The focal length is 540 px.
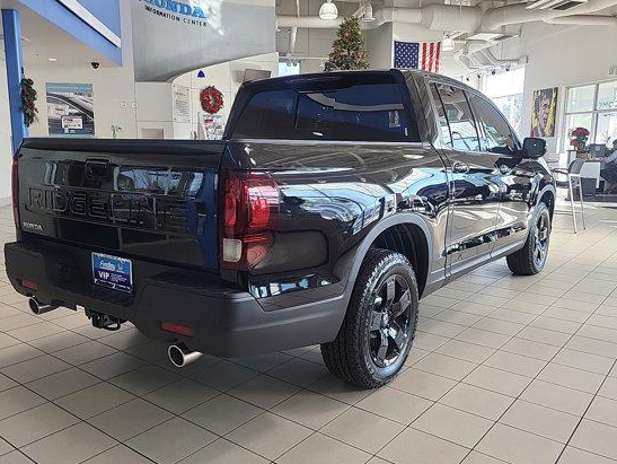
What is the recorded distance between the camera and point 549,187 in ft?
16.3

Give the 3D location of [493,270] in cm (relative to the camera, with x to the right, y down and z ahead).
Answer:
(180, 37, 534)

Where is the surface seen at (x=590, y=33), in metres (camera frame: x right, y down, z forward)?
(7.93, -5.58, 15.58)

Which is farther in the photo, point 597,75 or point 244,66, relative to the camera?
point 597,75

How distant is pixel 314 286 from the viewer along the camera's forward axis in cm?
217

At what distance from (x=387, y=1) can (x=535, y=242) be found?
44.7 ft

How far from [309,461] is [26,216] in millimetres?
1805

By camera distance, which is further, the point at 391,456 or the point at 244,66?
the point at 244,66

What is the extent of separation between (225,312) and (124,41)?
1047 centimetres

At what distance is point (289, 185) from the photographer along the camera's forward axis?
2032mm

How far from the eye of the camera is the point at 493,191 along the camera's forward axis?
3.72m

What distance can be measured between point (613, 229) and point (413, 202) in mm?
6387

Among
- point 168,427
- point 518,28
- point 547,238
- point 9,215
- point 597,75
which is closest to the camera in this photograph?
point 168,427

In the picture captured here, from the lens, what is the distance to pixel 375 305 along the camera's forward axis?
264 cm

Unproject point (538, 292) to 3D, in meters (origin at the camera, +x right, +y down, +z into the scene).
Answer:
(1.90, 0.51, 4.55)

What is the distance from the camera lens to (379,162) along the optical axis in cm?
255

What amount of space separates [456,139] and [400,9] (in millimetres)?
13245

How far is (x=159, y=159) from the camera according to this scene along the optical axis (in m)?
2.07

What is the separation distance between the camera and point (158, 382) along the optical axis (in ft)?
9.06

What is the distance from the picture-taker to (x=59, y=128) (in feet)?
36.3

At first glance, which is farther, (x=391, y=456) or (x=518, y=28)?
(x=518, y=28)

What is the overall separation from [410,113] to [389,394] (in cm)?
152

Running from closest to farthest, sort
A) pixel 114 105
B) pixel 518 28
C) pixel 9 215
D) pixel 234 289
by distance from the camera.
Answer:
pixel 234 289
pixel 9 215
pixel 114 105
pixel 518 28
